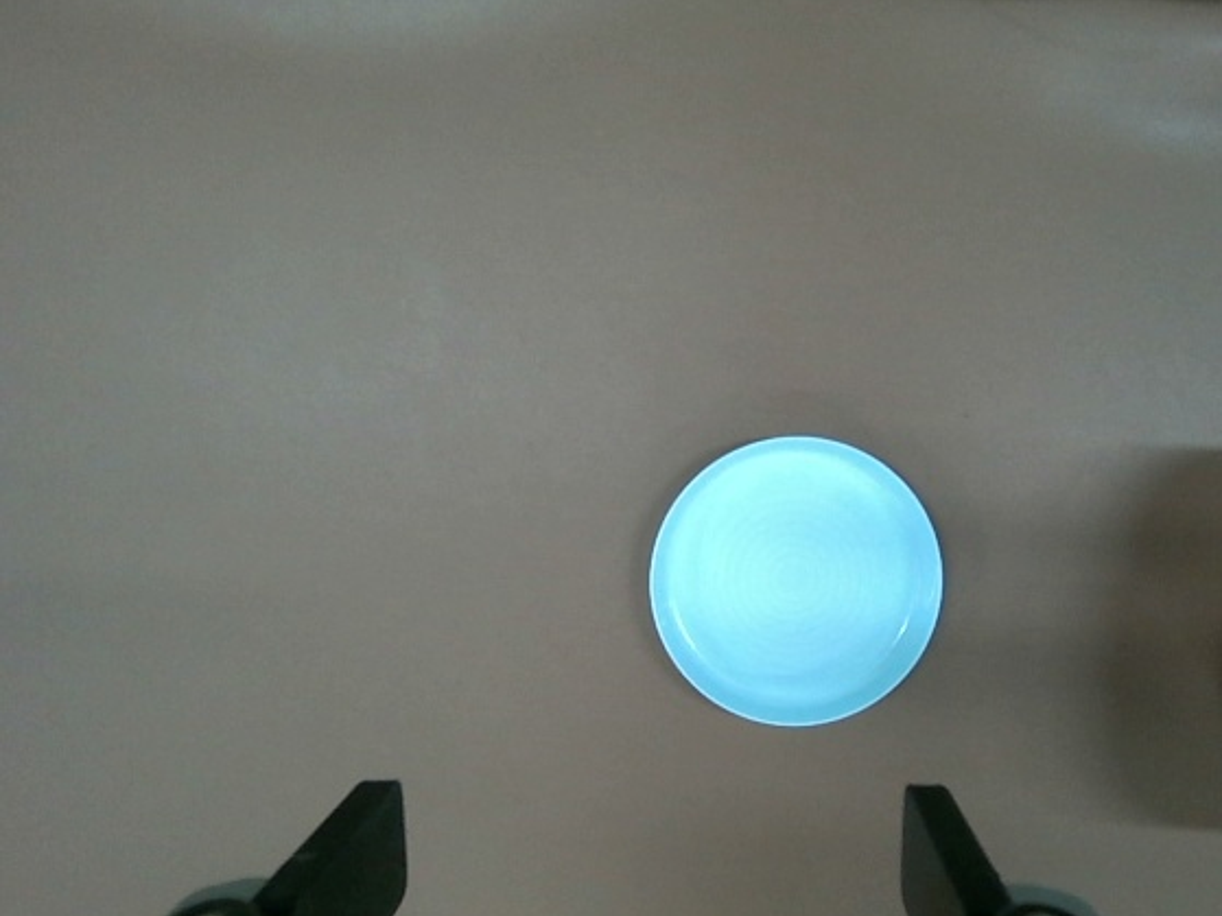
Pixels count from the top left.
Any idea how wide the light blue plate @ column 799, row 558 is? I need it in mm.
187 millimetres
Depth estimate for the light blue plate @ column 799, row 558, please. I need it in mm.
552 millimetres
